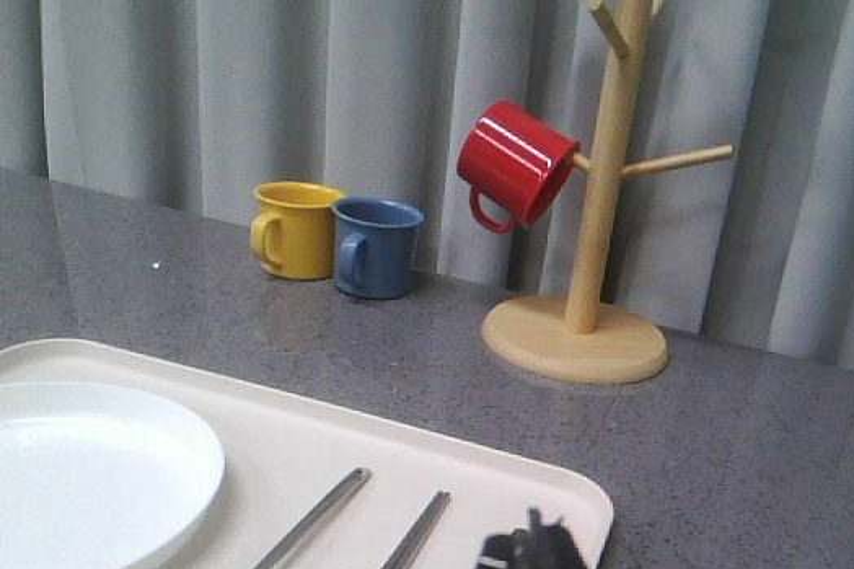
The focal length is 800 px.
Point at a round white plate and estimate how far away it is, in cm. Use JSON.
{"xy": [110, 468], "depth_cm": 40.2}
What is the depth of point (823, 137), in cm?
61.2
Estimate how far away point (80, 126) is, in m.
0.811
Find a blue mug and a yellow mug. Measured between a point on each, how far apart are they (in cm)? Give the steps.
Blue mug: pixel (378, 229), depth ≈ 63.2 cm
Yellow mug: pixel (290, 229), depth ≈ 66.5 cm
Difference in the image plane ≈ 7.8 cm
Depth difference = 66.5 - 63.2 = 3.3 cm
Straight-line distance = √(difference in the image plane² + depth difference²) = √(7.8² + 3.3²) = 8.5 cm
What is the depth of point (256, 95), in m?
0.745
